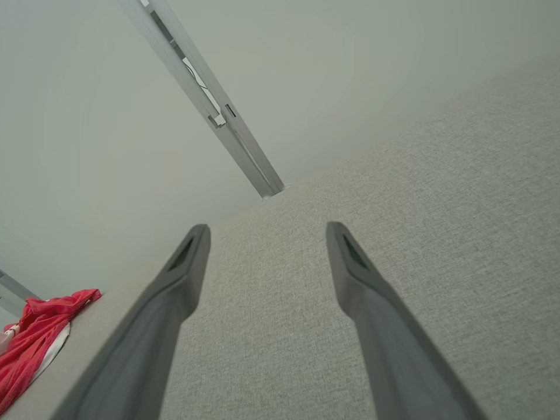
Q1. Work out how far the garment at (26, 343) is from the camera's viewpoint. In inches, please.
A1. 18.8 inches

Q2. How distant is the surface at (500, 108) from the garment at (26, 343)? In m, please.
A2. 0.815 meters

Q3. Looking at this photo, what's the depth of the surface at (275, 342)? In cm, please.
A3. 24.9 centimeters

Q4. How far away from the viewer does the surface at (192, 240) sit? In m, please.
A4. 0.098 meters

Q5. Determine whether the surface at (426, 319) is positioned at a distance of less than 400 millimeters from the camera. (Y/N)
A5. Y

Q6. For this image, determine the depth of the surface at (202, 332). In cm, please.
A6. 30.3 centimeters

